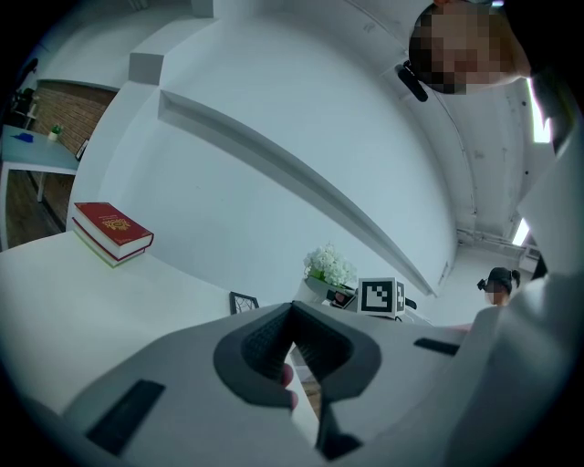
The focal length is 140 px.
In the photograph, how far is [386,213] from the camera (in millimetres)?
1063

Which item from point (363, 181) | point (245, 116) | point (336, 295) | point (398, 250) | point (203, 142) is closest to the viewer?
point (336, 295)

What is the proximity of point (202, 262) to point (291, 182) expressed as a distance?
2.694ft

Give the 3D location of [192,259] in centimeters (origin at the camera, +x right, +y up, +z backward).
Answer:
(-67.5, -17.9, -80.6)

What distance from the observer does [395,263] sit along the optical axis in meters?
1.43

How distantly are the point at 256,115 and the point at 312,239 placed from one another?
0.91m

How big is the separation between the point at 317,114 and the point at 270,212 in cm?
74.7

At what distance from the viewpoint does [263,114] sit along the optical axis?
651 millimetres

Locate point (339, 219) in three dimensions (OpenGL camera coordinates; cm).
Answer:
(39.1, 11.2, -107.7)

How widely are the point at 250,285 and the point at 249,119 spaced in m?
1.10

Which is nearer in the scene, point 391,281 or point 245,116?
point 391,281

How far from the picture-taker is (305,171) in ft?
2.85

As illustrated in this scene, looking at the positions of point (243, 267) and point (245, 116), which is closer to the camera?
point (245, 116)

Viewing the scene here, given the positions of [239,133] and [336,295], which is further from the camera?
[239,133]

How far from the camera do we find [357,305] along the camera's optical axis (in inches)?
8.31

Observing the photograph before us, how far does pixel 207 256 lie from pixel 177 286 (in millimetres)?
519

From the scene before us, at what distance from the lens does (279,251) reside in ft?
3.19

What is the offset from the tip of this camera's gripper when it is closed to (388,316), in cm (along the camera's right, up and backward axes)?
(14.9, -8.3, -6.6)

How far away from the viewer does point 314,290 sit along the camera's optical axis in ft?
0.96

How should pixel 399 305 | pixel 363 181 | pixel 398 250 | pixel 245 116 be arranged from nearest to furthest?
pixel 399 305
pixel 245 116
pixel 363 181
pixel 398 250

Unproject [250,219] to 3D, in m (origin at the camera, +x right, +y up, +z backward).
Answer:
(-0.270, 0.091, -0.877)

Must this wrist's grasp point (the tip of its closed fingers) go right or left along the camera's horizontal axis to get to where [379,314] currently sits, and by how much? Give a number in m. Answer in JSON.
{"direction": "right", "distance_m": 0.131}

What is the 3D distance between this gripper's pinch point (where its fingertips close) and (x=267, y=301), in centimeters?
105.4

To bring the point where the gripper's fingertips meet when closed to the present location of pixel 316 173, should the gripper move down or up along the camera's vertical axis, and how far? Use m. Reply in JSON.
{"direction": "up", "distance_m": 0.432}

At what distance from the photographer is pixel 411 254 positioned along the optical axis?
132.8cm

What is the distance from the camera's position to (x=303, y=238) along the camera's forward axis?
1.01 metres

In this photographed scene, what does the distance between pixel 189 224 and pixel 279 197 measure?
625mm
